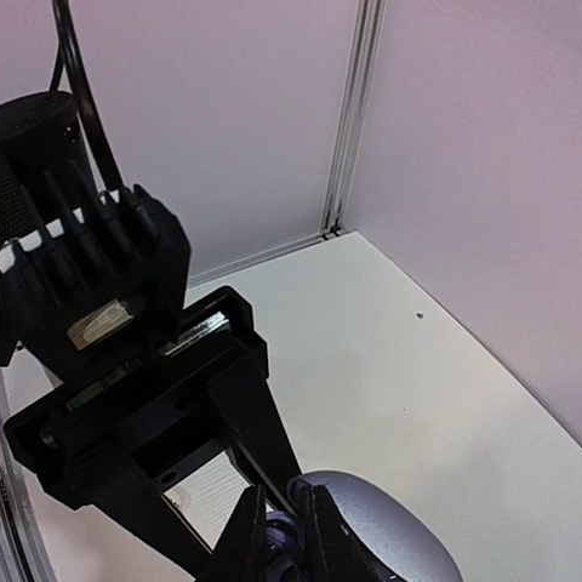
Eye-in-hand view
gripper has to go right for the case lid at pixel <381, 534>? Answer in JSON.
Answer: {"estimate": true}
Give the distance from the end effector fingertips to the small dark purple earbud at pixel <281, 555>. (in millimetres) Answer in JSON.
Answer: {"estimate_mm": 19}
